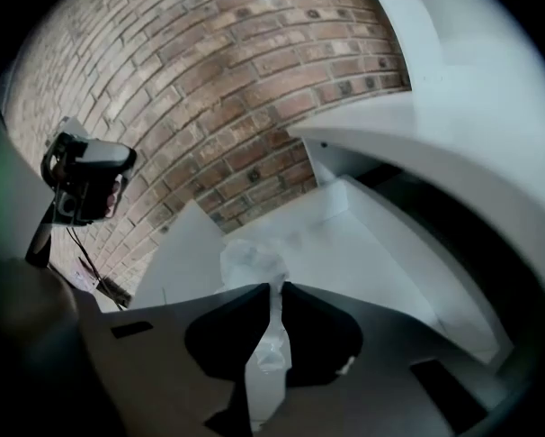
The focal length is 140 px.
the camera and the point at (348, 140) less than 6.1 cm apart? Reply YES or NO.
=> NO.
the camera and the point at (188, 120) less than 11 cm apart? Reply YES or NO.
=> NO.
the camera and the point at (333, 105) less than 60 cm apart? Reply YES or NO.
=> YES.
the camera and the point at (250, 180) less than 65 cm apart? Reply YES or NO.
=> YES.
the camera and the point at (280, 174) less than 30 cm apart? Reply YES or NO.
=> NO.
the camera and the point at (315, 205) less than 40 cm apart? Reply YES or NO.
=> YES.
